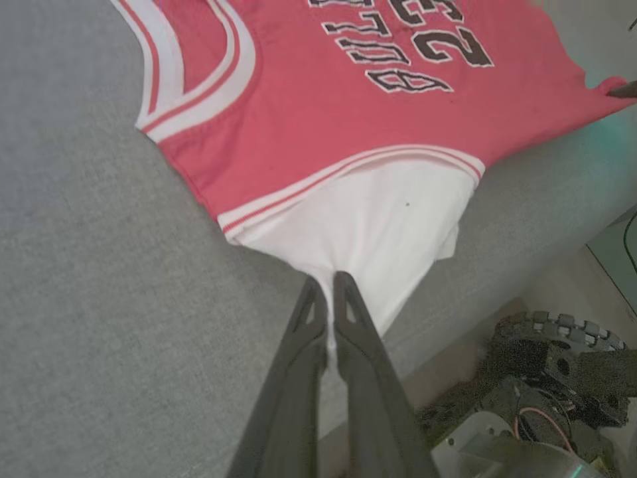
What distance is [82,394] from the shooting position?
142 mm

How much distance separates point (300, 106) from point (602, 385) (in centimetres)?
50.3

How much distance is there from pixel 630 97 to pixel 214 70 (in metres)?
0.389

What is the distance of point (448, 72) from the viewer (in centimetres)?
26.3

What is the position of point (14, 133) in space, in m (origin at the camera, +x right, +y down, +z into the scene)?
(-0.155, -0.054, 0.166)

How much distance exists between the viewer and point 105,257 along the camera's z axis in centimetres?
15.9

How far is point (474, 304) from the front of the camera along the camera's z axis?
229mm

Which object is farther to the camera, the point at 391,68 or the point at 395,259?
the point at 391,68

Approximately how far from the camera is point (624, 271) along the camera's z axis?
2.390ft

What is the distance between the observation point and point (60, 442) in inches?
5.31

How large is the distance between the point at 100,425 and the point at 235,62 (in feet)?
0.704

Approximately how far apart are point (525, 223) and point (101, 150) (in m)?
0.303

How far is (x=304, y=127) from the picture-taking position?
0.203m

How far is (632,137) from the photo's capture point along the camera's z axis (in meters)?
0.365

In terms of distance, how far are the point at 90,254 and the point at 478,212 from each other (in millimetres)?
252

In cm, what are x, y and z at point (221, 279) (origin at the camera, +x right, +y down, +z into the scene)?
(-5.1, 2.2, 17.3)

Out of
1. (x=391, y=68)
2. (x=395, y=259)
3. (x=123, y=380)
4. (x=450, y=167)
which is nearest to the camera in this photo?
(x=395, y=259)

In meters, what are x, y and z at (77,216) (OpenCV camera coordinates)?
(-0.118, -0.011, 0.161)

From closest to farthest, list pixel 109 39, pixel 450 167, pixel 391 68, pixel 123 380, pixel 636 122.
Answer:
pixel 123 380
pixel 450 167
pixel 109 39
pixel 391 68
pixel 636 122

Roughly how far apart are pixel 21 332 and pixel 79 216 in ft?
0.190

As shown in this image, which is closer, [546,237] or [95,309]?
[95,309]

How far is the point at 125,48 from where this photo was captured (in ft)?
0.657
